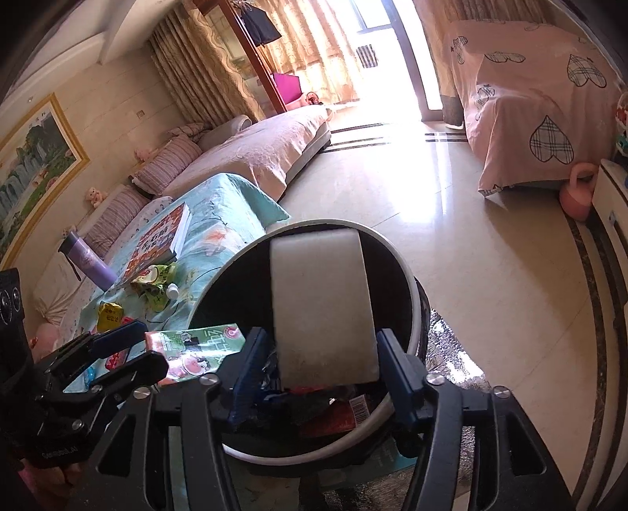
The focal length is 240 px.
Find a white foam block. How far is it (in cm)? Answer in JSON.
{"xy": [321, 300], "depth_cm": 11.5}
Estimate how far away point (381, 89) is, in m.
2.427
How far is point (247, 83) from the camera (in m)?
1.937
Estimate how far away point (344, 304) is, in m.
0.114
